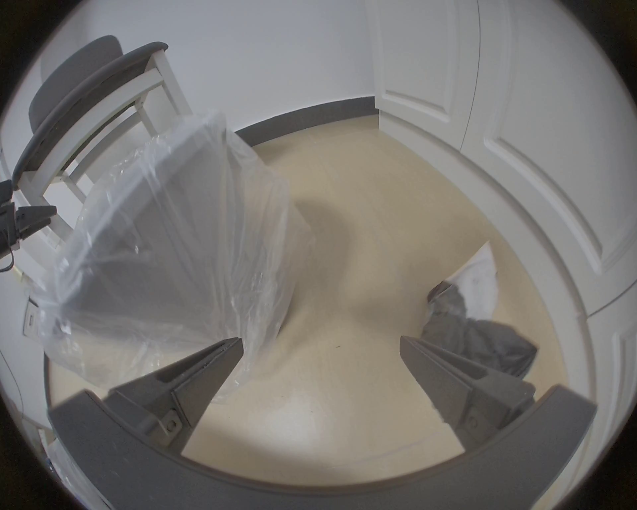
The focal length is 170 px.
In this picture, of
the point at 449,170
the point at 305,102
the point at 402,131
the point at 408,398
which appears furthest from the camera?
the point at 305,102

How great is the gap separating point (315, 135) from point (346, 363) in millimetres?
742

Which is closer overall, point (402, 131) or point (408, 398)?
point (408, 398)

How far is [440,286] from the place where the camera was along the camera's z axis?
0.201 metres

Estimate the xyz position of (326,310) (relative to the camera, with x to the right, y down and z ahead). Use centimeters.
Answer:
(1.3, 8.1, 24.6)

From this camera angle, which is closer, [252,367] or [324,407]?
[324,407]

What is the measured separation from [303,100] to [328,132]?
187mm

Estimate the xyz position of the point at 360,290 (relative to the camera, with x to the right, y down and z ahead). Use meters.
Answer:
(0.065, 0.053, 0.253)

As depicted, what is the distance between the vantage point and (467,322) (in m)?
0.129

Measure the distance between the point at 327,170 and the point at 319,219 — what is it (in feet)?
0.625

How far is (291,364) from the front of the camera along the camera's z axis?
212mm

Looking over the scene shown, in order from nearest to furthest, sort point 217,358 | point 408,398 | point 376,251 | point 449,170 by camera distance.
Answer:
point 217,358 → point 408,398 → point 376,251 → point 449,170

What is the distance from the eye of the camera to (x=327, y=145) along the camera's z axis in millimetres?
532

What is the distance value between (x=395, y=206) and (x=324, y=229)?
15.8 centimetres

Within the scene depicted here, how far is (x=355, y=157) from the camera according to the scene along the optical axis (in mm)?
457

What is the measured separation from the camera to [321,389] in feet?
0.617

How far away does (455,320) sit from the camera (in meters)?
0.140

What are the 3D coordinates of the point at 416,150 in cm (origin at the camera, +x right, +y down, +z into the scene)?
(29.6, -31.7, 42.3)

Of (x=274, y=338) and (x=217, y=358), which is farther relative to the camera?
(x=274, y=338)

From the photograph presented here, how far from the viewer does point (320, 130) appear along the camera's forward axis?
0.628 metres

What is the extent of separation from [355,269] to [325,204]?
0.170 metres

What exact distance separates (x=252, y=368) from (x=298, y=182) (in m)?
0.423

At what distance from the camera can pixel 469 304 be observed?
0.481 feet
